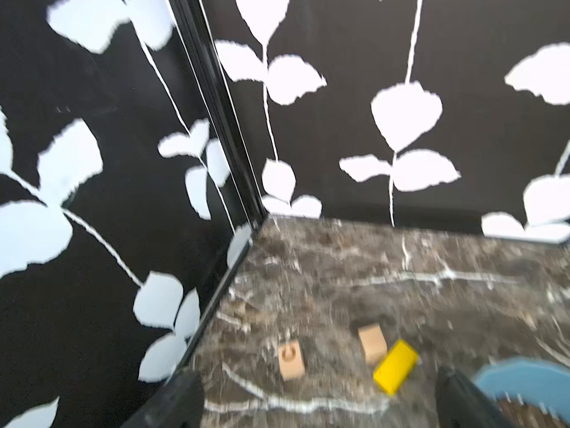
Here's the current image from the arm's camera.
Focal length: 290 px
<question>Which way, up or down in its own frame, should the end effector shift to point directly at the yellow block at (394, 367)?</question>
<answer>down</answer>
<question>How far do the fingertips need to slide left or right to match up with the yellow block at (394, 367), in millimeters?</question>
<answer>right by 97 mm</answer>
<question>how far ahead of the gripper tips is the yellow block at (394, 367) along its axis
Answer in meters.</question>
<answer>0.181 m</answer>
